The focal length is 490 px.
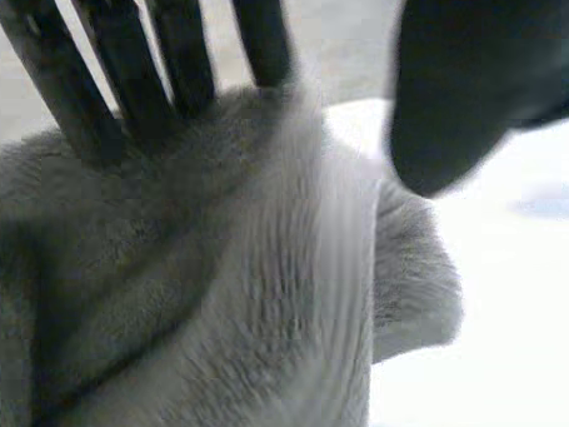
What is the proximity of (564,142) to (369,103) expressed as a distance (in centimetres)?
46.5

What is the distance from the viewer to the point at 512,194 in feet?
1.45

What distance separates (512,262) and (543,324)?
6.7 cm

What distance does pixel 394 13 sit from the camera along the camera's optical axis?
115.3cm

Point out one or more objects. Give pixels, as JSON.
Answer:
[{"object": "grey cloth", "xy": [191, 318]}]

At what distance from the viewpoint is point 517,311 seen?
30.6cm

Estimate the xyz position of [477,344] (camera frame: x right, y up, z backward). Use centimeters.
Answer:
(10.7, -7.3, -29.0)

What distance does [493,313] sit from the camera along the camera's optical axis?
1.017 ft

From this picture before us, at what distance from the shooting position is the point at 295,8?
91.5cm

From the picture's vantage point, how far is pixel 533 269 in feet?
1.11

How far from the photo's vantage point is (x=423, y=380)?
276 millimetres

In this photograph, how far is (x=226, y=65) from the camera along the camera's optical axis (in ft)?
2.66

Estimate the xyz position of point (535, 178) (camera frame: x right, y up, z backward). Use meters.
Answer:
(0.223, 0.032, -0.455)
